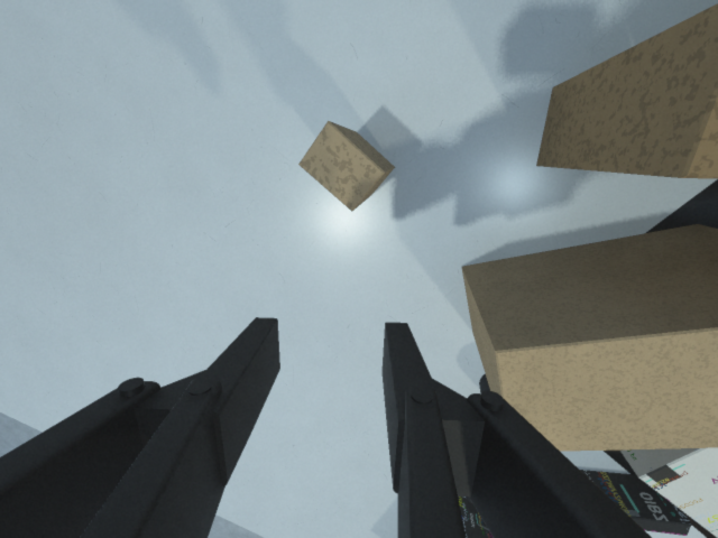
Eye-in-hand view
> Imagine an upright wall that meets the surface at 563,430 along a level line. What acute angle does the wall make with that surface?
Roughly 90 deg.
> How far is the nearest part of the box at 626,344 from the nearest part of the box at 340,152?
Roughly 88 millimetres.
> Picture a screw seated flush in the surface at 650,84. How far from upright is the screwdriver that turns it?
Roughly 90 deg.
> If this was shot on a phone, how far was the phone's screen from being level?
Roughly 23 deg.
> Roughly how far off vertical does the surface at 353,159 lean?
Roughly 90 deg.
